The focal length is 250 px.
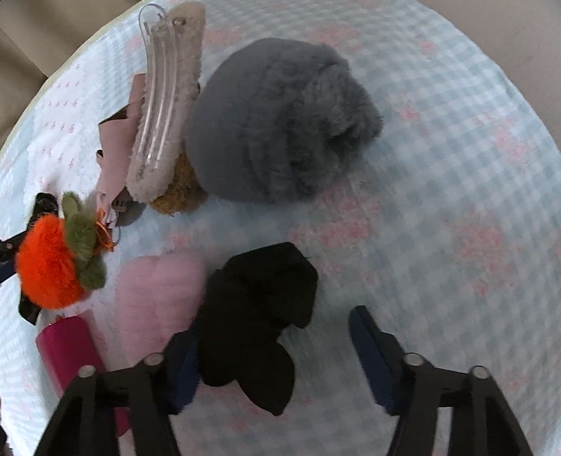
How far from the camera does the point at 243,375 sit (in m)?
0.103

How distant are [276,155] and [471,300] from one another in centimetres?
14.3

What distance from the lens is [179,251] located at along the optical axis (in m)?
0.153

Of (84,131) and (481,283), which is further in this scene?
(84,131)

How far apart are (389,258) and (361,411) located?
96 millimetres

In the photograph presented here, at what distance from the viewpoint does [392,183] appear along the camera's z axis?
139 mm

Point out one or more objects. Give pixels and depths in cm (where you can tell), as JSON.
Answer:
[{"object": "black fabric scrunchie", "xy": [257, 318], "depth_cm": 11.2}, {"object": "magenta pouch", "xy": [71, 350]}, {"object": "orange pom-pom", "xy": [49, 270]}]

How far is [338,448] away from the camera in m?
0.108

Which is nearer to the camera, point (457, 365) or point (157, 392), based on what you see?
point (157, 392)

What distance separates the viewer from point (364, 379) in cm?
11.8

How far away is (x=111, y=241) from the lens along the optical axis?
0.530 ft

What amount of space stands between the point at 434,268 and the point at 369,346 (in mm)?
72

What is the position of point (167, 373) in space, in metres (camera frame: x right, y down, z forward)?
(-0.040, 0.050, 0.069)

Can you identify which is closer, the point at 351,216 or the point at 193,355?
the point at 193,355

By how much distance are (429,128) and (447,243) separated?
0.266 feet

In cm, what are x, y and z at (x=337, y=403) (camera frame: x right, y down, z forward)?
(3.4, 10.4, 11.7)

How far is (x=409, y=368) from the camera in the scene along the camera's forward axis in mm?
65

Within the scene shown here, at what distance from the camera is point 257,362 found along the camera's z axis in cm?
10.7
